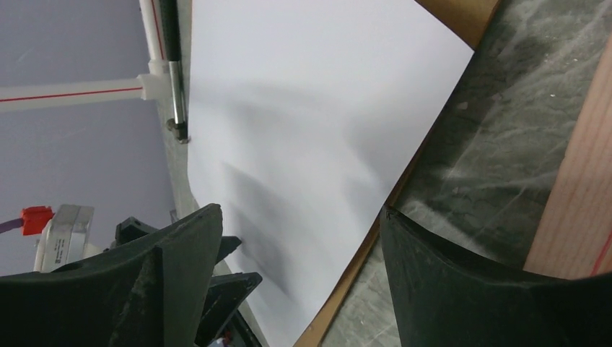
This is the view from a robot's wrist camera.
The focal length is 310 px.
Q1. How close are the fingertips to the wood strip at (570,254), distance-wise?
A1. 102 mm.

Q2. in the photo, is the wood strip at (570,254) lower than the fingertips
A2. Yes.

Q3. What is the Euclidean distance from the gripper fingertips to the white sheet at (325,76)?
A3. 84 mm.

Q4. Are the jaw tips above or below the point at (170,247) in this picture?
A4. Above.

